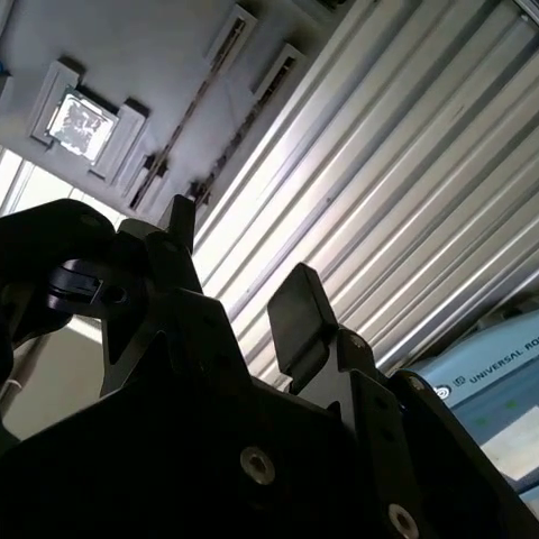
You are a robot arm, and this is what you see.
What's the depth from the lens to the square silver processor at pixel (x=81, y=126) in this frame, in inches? 11.3 inches
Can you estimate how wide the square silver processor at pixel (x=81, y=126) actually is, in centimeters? 3.7 centimeters
